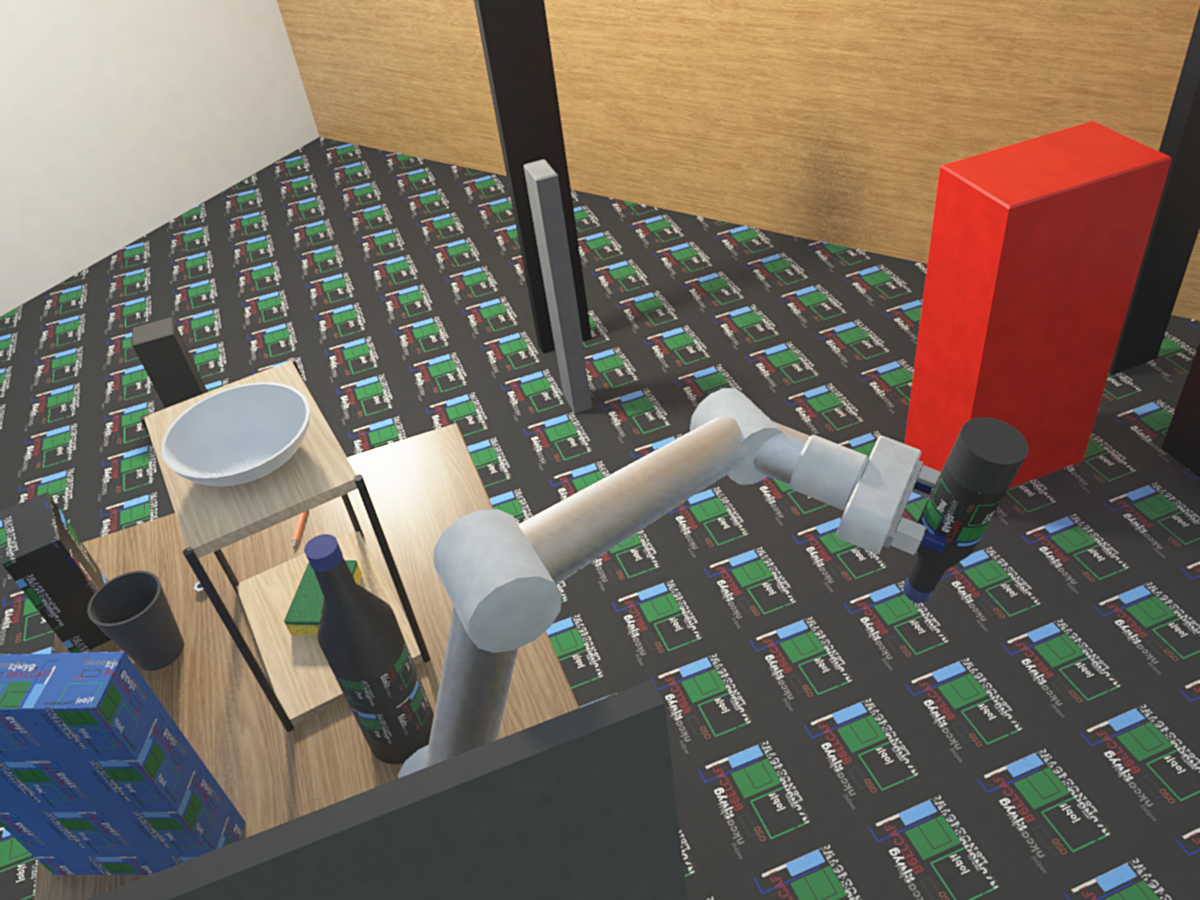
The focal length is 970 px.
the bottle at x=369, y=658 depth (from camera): 917 mm.
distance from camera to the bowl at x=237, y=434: 1008 mm.
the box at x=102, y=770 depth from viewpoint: 835 mm.
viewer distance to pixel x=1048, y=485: 2401 mm.
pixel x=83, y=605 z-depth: 1163 mm.
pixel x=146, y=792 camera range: 857 mm.
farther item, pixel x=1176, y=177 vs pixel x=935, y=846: Pixel x=1176, y=177.
